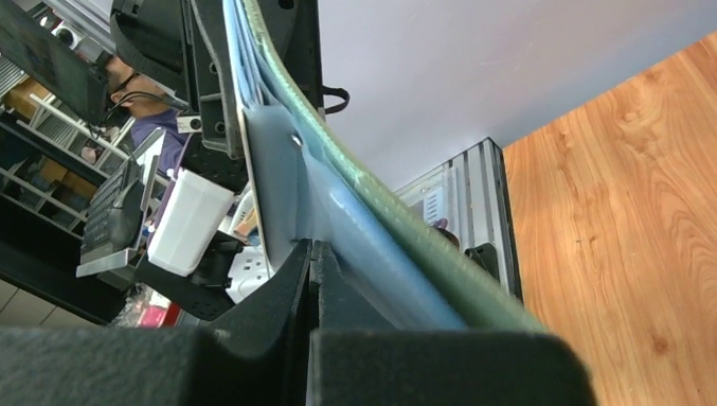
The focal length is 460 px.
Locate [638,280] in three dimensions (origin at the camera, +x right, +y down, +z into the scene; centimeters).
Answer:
(26.1, 7.2, 44.0)

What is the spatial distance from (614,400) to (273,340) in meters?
0.42

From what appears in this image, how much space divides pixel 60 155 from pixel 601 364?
14.957 feet

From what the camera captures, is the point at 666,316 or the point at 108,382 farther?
the point at 666,316

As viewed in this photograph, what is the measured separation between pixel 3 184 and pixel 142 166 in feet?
14.05

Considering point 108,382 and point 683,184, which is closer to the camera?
point 108,382

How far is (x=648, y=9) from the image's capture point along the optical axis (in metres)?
0.56

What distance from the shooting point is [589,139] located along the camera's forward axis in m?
0.58

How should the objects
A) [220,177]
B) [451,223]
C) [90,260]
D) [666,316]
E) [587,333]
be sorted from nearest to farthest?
[220,177]
[666,316]
[587,333]
[451,223]
[90,260]

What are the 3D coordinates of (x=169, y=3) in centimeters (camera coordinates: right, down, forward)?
(-12.1, -12.7, 28.0)

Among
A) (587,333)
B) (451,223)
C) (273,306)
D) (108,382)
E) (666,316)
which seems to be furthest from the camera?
(451,223)

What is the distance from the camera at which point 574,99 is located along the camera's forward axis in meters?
0.66

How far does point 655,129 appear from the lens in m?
0.52

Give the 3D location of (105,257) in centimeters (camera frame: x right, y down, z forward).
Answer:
(-37.8, 8.1, 65.8)

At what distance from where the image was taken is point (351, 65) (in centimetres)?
66.9

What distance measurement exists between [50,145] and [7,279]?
121.4cm

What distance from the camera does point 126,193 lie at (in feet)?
1.95

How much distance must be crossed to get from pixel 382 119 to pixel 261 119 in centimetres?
63.1

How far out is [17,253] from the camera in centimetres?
350.0

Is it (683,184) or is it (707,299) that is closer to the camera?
(707,299)

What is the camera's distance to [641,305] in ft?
1.39

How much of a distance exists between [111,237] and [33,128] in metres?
4.09

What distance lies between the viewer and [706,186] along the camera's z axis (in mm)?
443
